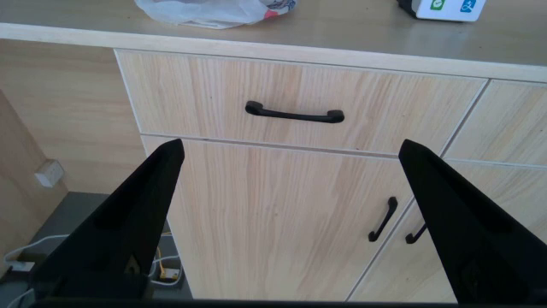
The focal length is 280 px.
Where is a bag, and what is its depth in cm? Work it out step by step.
Pixel: (217, 14)
Edge pixels: (147, 14), (281, 14)
Size in pixels = 281 − 147 = 134 px
Real size ≈ 16.4 cm
Depth = focal length × real size / size in pixels = 280 × 16.4 / 134 = 34.3 cm
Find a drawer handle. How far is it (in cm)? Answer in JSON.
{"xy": [255, 109], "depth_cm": 35.9}
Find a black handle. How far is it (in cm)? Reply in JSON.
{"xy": [391, 202], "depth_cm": 48.2}
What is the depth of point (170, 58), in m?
0.332
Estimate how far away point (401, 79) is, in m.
0.333
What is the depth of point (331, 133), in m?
0.396
